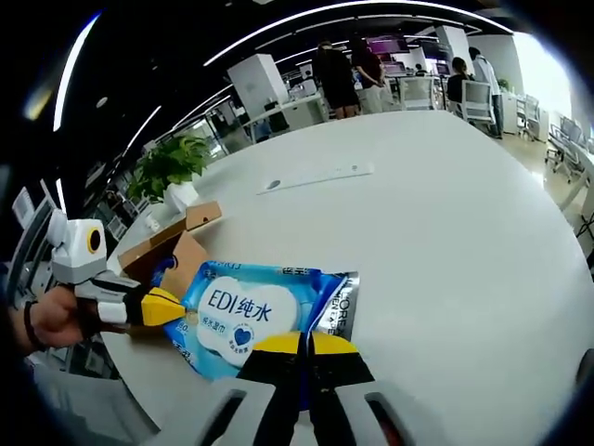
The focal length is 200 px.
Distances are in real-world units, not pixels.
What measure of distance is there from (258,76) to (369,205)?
574.6cm

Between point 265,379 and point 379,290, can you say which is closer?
point 265,379

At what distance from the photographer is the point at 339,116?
231.1cm

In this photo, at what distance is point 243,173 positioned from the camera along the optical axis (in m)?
0.69

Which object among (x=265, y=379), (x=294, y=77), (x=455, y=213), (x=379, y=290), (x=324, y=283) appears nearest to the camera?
(x=265, y=379)

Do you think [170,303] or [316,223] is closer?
[170,303]

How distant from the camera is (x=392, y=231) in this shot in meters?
0.26

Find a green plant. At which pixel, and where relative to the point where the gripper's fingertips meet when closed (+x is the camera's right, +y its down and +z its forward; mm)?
(166,163), offset (-510, -331, 412)

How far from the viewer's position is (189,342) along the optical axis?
0.464 ft

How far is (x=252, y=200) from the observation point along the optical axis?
19.15 inches

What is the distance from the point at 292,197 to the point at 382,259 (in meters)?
0.25

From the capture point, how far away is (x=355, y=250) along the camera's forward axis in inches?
10.37

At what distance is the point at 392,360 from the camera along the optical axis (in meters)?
0.15

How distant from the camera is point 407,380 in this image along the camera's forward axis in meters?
0.13

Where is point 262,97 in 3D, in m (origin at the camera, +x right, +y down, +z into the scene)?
(-1.173, -3.912, 4.265)

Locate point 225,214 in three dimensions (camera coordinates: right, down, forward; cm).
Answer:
(-21.5, -6.8, 49.5)

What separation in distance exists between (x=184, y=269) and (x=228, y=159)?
955 millimetres

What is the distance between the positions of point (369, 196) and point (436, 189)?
0.422 feet
